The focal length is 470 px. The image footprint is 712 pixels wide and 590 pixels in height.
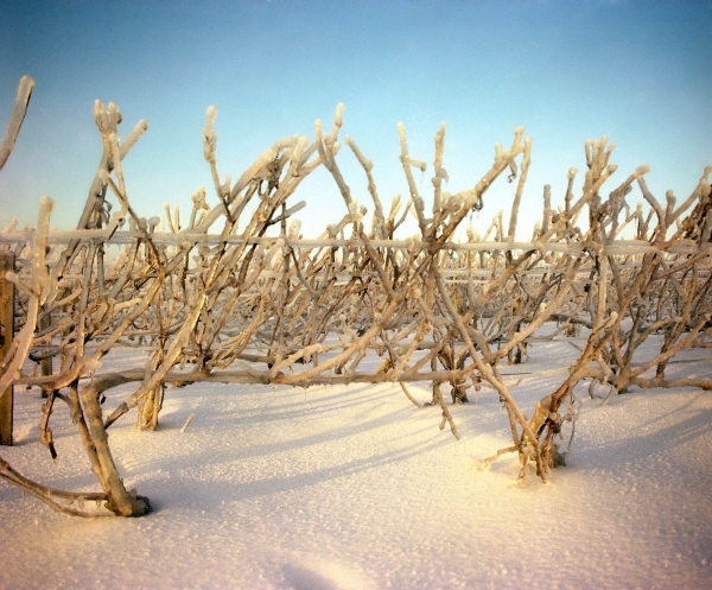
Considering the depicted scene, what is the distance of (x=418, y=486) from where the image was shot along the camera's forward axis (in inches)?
78.1

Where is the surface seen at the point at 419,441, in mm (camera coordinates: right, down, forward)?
(359, 826, 2645)

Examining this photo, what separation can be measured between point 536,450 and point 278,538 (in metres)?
1.03

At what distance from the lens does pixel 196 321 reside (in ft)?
4.75

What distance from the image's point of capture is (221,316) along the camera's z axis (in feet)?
5.73

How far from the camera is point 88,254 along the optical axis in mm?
1503

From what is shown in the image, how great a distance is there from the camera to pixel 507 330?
3.03 meters

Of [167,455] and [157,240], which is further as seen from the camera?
[167,455]

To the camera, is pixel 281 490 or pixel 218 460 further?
pixel 218 460

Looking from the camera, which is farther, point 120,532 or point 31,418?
point 31,418

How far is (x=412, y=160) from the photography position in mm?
1358

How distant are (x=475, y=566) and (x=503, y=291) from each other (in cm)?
825

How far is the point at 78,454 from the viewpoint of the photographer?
241cm

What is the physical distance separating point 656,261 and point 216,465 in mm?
2132

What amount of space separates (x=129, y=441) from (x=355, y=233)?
75.1 inches

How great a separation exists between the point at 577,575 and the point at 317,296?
1.45 m

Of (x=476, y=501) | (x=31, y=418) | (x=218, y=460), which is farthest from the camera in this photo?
(x=31, y=418)

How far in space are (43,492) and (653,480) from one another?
7.36 feet

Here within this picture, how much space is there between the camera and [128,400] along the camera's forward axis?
4.85 feet

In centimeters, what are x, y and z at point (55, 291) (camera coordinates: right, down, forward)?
(-94, -1, 146)

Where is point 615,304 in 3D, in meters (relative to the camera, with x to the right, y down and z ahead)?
(1.25, 0.05, 2.25)

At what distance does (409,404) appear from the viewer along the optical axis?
3.60m

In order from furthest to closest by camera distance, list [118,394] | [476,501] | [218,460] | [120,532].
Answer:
1. [118,394]
2. [218,460]
3. [476,501]
4. [120,532]
